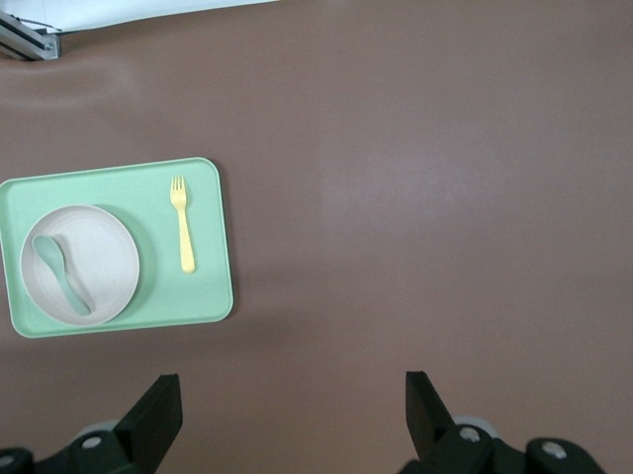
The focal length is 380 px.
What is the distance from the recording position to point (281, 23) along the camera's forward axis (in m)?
0.60

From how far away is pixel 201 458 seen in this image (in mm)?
639

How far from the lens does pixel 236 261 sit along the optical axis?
622 millimetres

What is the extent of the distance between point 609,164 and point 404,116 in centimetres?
32.3

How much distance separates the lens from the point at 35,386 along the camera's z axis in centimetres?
65.0

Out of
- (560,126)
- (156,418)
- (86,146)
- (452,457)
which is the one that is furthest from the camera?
(86,146)

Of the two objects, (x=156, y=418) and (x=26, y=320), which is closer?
(x=156, y=418)

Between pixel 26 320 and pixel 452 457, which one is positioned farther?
pixel 26 320

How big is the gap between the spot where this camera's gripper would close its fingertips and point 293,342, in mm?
472

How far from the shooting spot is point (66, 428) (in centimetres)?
65.0

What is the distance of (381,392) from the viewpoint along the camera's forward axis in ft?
2.02

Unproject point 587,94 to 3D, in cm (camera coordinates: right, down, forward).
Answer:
(41.0, -22.1, 57.9)

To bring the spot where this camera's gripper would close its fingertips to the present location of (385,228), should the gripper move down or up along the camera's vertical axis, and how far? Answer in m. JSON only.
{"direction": "up", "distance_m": 0.076}

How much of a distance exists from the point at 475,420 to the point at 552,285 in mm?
247

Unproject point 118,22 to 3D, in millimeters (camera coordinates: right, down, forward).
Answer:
(-323, -350, 611)

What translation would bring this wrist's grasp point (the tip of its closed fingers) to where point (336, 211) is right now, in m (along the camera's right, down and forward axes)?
(0.039, -0.102, 0.445)

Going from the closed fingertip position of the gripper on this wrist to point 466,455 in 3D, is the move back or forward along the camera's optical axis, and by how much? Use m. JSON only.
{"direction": "back", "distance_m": 0.069}

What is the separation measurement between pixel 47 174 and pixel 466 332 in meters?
0.73

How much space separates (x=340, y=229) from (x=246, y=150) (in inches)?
7.74

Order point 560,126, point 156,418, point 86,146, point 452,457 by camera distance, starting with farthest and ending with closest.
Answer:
1. point 86,146
2. point 560,126
3. point 156,418
4. point 452,457

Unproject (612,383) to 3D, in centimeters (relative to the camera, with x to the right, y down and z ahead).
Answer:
(46.1, 22.8, 59.6)

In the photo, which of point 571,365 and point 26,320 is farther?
point 26,320

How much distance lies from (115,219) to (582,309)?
756 mm

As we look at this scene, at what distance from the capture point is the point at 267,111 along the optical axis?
0.61 metres

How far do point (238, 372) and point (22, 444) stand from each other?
403 mm

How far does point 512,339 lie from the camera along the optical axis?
601 millimetres

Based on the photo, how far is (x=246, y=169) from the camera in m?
0.61
